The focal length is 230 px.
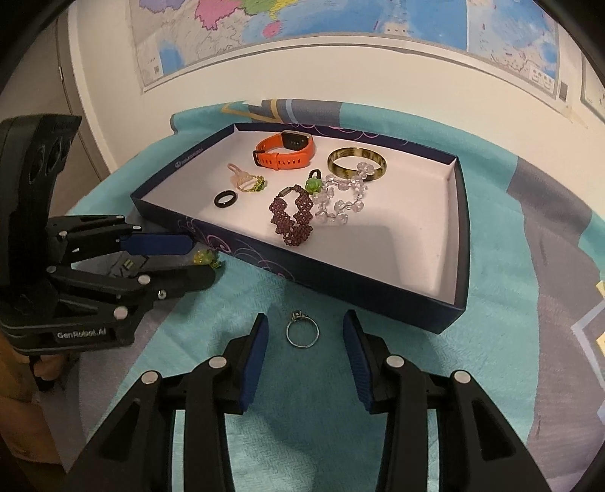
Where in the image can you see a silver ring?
[301, 330]

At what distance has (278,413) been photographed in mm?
97

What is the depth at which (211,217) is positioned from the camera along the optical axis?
0.631 ft

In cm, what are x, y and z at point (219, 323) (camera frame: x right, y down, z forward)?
(-5.2, 3.8, 13.1)

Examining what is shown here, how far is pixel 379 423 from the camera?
0.292 ft

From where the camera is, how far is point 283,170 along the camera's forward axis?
9.00 inches

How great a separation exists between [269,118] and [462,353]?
40.1 centimetres

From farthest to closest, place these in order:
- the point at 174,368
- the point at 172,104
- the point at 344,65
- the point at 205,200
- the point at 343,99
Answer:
the point at 172,104 > the point at 343,99 > the point at 344,65 > the point at 205,200 > the point at 174,368

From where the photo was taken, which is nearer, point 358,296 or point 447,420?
point 447,420

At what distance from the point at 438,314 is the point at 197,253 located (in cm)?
16.1

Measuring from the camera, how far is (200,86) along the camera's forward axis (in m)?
0.35

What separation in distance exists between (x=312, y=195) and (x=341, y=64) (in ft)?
0.73

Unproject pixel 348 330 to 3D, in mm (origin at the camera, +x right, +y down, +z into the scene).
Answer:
(22, 34, 109)

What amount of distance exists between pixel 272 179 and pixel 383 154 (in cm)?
12.4

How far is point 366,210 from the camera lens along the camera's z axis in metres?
0.18

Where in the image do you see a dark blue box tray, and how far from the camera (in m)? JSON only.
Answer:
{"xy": [340, 278], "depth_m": 0.117}

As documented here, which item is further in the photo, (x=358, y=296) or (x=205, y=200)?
(x=205, y=200)

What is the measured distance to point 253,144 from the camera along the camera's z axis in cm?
27.2

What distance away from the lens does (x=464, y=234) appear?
0.413 ft
